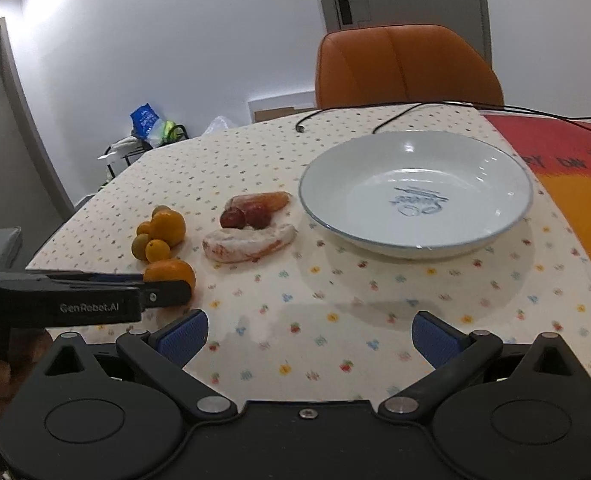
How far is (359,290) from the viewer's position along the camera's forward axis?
22.5cm

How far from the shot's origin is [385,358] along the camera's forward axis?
17.7 centimetres

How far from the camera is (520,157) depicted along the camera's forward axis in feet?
1.033

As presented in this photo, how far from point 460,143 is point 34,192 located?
307.8 cm

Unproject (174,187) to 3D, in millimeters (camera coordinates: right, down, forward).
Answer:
(-181, -78, 452)

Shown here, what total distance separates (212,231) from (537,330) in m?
0.306

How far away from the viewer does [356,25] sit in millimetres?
1382

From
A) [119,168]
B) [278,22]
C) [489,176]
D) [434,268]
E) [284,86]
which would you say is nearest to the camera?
[434,268]

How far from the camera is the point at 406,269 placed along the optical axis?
22.9cm

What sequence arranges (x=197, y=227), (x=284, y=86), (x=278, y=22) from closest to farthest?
(x=197, y=227) < (x=278, y=22) < (x=284, y=86)

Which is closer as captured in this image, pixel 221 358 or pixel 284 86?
pixel 221 358

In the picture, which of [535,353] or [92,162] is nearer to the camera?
[535,353]

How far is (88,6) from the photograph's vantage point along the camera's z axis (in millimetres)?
1412

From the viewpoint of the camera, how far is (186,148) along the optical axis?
0.607 m

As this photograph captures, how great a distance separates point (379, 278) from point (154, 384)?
190 millimetres

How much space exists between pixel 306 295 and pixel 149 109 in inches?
81.72

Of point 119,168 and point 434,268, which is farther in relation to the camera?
point 119,168

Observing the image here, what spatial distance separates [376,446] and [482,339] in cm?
5.4

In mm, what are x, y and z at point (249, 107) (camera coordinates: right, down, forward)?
(-280, -784, 1772)

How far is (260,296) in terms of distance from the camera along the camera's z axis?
0.787 ft

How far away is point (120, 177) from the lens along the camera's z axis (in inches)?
22.66

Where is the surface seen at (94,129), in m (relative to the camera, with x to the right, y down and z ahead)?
(-1.582, -0.853, 2.047)

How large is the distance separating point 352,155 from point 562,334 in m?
0.267
